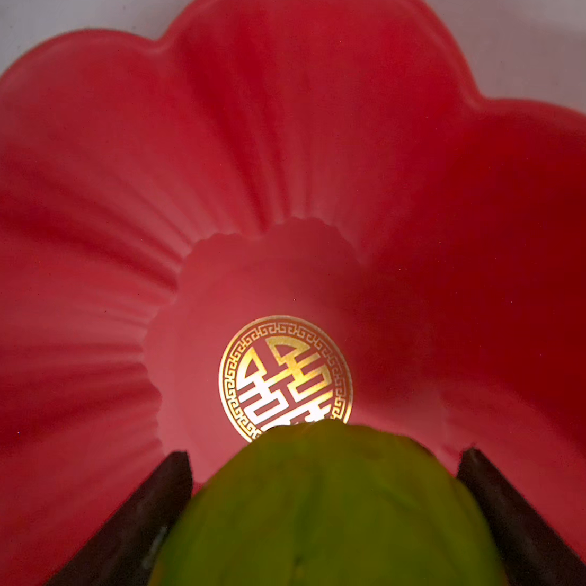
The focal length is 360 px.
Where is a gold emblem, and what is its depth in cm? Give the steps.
Pixel: (285, 375)
Endpoints: (219, 386), (344, 361)
Apparent size = sqrt((344 - 219)**2 + (386 - 361)**2) = 127 px
Physical size ~ 5.8 cm
Depth = focal length * physical size / apparent size = 360 * 5.8 / 127 = 16.4 cm
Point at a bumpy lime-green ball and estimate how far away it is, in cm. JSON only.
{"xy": [331, 505], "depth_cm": 6.3}
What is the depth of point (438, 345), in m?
0.136
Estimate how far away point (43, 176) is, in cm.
12.1
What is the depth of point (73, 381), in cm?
15.5
